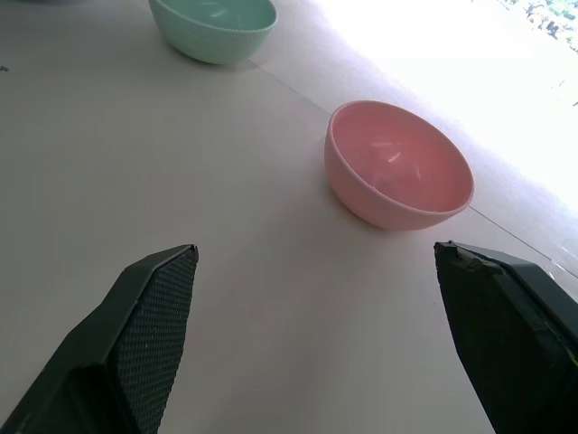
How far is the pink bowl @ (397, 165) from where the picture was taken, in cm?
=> I'd estimate 34.1 centimetres.
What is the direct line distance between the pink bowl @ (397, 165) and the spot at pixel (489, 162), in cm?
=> roughly 18.4 centimetres
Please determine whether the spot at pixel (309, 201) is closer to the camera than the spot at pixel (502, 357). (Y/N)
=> N.
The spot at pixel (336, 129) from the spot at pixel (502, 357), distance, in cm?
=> They're about 26.5 centimetres apart.
